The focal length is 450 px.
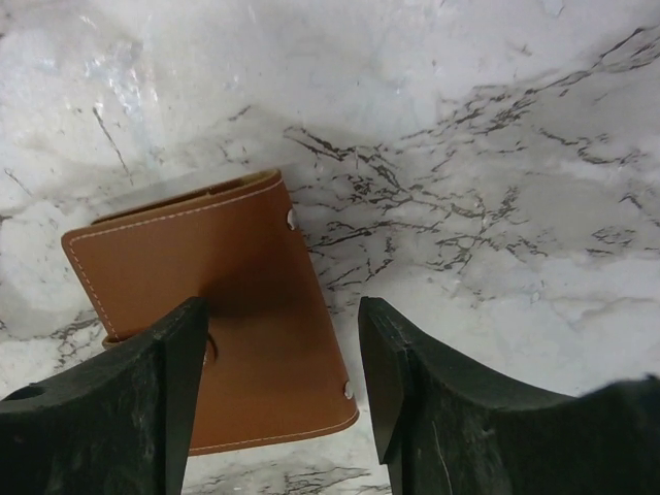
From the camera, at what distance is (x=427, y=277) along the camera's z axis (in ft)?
0.54

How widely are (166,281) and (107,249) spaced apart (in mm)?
22

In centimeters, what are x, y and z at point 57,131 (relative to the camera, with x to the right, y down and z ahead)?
(-9.0, -3.8, 14.1)

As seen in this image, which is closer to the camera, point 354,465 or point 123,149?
point 123,149

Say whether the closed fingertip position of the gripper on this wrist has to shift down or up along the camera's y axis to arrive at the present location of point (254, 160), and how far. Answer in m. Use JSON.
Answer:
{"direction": "up", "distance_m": 0.048}

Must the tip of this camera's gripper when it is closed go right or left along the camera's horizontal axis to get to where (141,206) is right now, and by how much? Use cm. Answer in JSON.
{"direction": "left", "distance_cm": 4.9}

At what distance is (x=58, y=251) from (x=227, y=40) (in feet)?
0.32

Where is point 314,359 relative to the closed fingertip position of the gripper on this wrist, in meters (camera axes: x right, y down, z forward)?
(0.010, 0.021, 0.013)

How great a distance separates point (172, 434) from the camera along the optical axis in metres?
0.10

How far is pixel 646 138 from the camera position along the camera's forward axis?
0.475 feet

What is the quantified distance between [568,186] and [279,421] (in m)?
0.13

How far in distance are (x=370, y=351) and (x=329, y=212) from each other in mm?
49

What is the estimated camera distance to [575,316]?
0.559 ft

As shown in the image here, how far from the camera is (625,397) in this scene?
0.04m

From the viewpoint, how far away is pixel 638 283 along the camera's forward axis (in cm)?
16.5

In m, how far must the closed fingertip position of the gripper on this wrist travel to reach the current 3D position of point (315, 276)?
0.01

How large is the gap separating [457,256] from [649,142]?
0.223ft

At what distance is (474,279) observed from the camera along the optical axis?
0.16m

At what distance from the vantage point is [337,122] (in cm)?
14.2

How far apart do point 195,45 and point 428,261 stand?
0.10 meters

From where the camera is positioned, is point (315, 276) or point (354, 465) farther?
point (354, 465)

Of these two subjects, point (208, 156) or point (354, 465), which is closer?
point (208, 156)

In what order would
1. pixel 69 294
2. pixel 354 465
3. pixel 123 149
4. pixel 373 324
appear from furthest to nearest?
1. pixel 354 465
2. pixel 69 294
3. pixel 123 149
4. pixel 373 324

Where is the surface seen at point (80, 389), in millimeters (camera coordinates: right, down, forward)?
(-41, 24, 71)

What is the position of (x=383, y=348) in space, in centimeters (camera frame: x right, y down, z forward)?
(1.3, 2.5, 11.1)

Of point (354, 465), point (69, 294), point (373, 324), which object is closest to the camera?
point (373, 324)

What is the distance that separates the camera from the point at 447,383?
77 millimetres
